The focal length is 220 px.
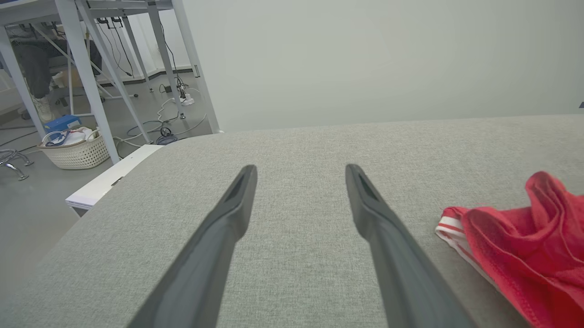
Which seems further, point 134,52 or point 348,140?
point 134,52

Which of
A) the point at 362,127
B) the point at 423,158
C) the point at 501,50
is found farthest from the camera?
the point at 501,50

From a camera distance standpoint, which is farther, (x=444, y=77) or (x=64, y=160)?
(x=64, y=160)

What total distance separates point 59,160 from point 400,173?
1541 mm

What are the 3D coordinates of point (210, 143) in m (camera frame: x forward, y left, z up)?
(0.439, 0.160, 0.025)

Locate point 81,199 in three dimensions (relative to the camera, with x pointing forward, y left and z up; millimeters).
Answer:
(632, 618, -130)

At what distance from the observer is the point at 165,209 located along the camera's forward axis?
28.7cm

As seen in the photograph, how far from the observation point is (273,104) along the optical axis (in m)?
0.685

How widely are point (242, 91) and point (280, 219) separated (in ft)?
1.692

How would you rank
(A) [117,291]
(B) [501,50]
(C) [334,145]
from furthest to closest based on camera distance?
1. (B) [501,50]
2. (C) [334,145]
3. (A) [117,291]

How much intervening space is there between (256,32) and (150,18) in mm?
1052

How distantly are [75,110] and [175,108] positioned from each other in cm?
96.4

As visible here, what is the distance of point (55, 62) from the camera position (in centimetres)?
185.1

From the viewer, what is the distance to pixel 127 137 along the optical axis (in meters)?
1.386

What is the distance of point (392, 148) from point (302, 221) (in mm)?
194

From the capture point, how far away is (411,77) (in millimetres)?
605

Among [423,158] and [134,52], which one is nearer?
[423,158]

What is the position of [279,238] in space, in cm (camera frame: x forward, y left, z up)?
(22.9, 1.2, -8.6)

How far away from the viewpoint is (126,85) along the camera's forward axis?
2.468 metres

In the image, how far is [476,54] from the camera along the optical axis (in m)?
0.559

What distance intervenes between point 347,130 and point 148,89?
264.4 cm

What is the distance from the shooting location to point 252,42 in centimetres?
58.8

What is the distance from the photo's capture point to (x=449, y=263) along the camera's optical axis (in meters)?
0.189
